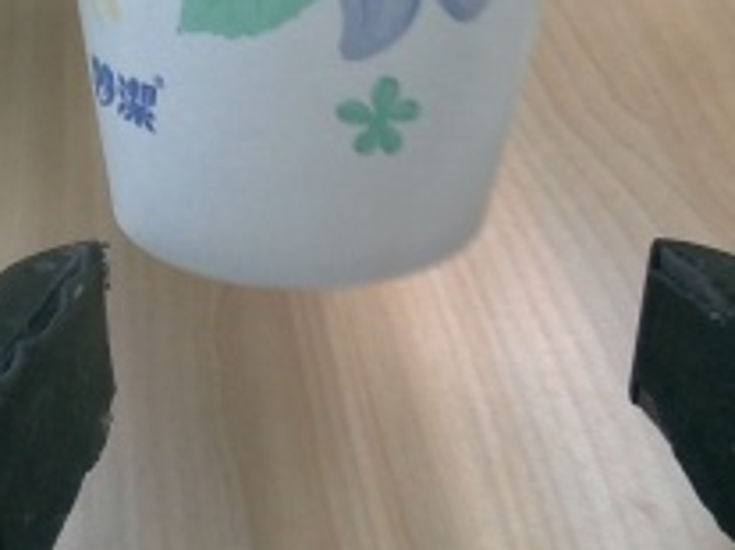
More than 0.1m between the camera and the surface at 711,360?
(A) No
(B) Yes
A
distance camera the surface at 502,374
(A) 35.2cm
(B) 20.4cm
B
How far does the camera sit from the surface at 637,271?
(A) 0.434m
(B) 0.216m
B
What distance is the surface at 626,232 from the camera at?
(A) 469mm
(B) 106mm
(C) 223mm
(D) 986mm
C
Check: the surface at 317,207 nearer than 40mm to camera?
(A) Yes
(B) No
B
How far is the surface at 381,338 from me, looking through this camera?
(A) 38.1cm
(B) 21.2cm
B
